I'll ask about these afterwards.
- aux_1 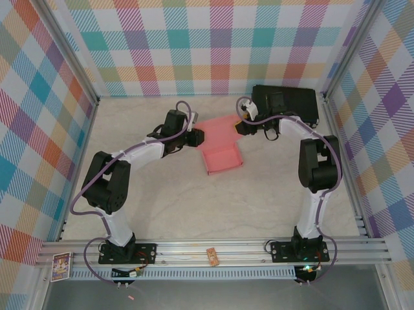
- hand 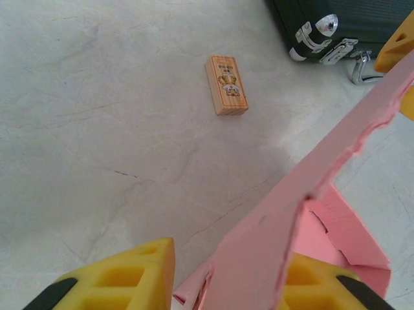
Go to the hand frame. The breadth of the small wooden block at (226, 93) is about 3 cm.
